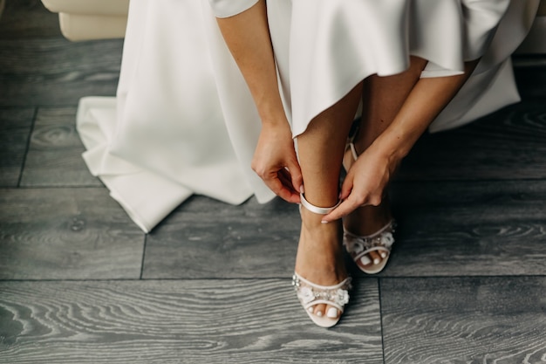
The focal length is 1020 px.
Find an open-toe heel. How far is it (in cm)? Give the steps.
Pixel: (322, 291)
Edges: (303, 194), (327, 326)
Span in pixels = sqrt((327 - 303)**2 + (326 - 194)**2) = 134 px
Physical span ~ 21.5 cm
Depth = focal length * physical span / span in pixels = 1020 * 21.5 / 134 = 163.7 cm
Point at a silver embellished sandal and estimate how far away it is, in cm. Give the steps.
Pixel: (367, 241)
Edges: (348, 138), (376, 272)
Span in pixels = sqrt((376 - 348)**2 + (272 - 138)**2) = 137 px
Physical span ~ 22.4 cm
Depth = focal length * physical span / span in pixels = 1020 * 22.4 / 137 = 166.8 cm
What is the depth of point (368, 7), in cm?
124.6
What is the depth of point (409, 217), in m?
1.71
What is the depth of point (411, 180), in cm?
174.6
